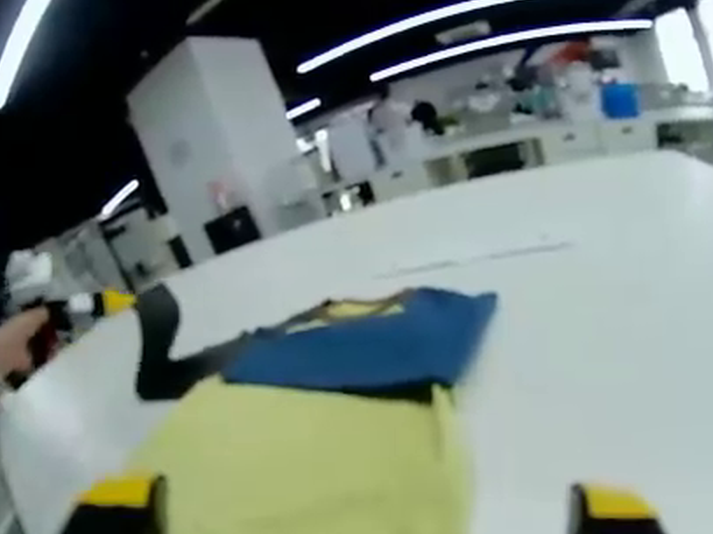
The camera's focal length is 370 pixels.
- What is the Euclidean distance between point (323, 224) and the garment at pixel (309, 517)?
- 3 ft.
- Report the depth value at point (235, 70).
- 9 ft.
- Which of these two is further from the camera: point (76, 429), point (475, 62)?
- Point (475, 62).
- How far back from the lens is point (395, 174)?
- 8 ft.
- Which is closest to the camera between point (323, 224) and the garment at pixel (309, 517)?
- The garment at pixel (309, 517).
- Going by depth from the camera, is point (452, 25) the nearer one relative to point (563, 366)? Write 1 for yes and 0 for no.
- 0
